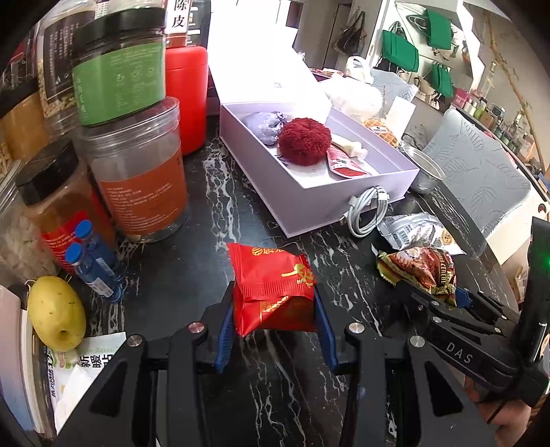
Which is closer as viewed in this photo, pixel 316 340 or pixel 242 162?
pixel 316 340

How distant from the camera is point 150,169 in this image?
12.5cm

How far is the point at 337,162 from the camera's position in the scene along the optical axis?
28.9cm

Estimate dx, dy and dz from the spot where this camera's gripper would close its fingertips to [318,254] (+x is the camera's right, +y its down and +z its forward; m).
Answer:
(0.042, -0.014, 0.065)

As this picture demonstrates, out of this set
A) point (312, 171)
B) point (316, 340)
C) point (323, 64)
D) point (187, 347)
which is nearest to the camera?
point (187, 347)

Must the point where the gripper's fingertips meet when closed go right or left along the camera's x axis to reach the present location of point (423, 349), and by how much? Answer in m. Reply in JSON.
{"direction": "right", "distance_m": 0.057}

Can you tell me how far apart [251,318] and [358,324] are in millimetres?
45

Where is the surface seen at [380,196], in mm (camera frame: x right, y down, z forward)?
(118, -40, 212)

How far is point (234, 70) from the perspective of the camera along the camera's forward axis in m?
0.290

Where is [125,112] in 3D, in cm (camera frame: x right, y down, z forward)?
(-9.3, -7.5, 9.2)

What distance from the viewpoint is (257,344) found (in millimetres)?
136

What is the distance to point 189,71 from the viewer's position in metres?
0.177

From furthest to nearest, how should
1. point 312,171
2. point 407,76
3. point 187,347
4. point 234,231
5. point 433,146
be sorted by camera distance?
1. point 407,76
2. point 433,146
3. point 312,171
4. point 234,231
5. point 187,347

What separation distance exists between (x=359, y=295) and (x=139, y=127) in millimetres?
214

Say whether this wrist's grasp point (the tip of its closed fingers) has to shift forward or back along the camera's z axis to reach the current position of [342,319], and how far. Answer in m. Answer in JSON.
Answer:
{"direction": "back", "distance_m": 0.047}

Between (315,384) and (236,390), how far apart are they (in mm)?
56

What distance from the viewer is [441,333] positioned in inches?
3.46

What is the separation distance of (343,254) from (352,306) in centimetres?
5.5

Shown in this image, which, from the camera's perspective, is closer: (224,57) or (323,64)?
(224,57)

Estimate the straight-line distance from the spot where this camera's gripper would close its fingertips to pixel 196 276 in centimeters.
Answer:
7.0

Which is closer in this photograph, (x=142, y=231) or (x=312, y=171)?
(x=142, y=231)

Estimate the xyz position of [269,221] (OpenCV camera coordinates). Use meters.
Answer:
(-0.004, -0.011, 0.212)

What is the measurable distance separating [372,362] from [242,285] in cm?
6.4

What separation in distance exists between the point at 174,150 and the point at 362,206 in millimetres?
171

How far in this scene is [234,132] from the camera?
0.819 ft

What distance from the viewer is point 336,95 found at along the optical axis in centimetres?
34.4

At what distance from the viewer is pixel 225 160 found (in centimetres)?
27.0
